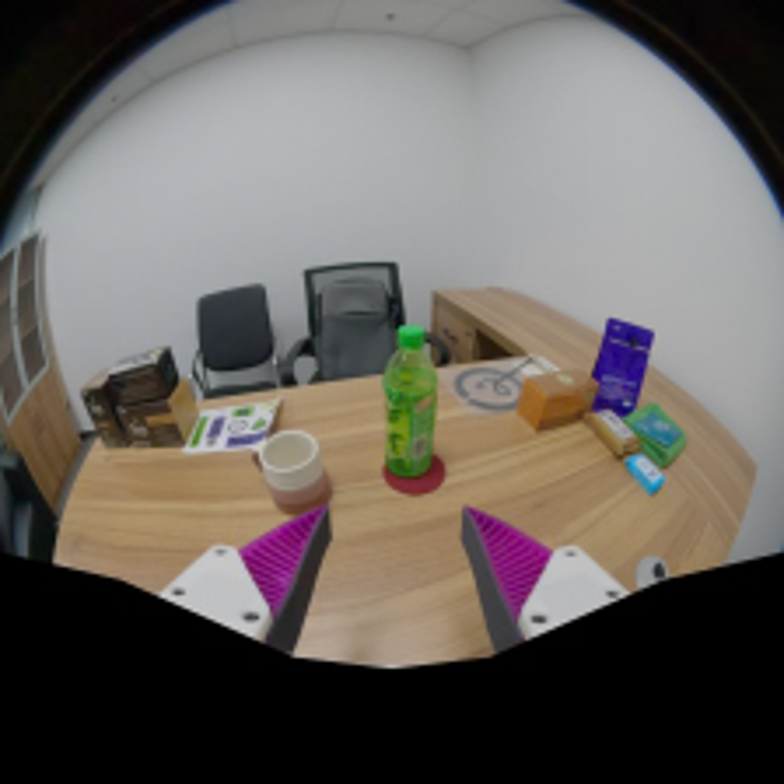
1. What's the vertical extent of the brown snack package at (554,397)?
~7.6 cm
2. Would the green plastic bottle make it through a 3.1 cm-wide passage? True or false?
false
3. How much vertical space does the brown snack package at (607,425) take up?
~3.6 cm
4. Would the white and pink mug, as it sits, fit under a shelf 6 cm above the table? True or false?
false
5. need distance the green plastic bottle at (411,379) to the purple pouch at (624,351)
~44.9 cm
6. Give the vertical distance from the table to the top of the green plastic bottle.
~20.0 cm
